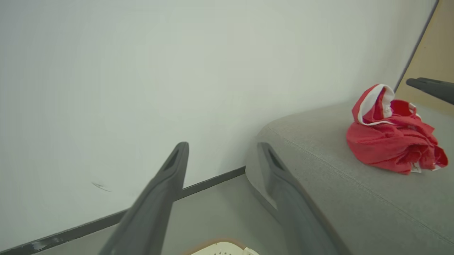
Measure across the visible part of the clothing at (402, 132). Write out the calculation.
True size ≈ 13.9 cm
Edge pixels: (376, 167), (417, 113)
Size in pixels = √((417 − 376)² + (167 − 113)²) = 68 px
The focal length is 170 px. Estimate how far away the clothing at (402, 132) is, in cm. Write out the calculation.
Depth = focal length × true size / size in pixels = 170 × 13.9 / 68 = 34.8 cm
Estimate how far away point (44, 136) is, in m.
0.354
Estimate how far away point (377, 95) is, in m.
0.336
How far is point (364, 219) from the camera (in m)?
0.324
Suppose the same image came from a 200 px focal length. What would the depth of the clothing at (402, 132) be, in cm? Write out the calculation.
Depth = focal length × true size / size in pixels = 200 × 13.9 / 68 = 40.9 cm
